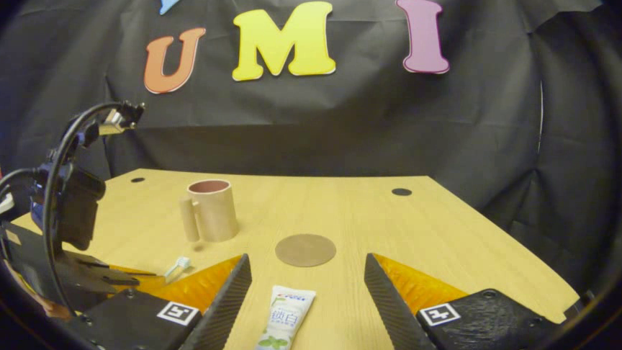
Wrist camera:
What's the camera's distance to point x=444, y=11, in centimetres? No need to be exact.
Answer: 47 cm
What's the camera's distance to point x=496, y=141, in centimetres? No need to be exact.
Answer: 56 cm
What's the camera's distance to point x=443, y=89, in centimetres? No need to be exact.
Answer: 58 cm
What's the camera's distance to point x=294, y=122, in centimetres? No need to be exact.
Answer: 71 cm
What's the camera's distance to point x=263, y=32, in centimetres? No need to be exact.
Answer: 66 cm
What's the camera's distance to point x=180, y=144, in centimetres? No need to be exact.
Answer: 78 cm
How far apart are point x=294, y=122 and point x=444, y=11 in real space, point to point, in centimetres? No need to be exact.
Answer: 68 cm
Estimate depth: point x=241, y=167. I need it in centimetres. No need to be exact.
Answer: 77 cm
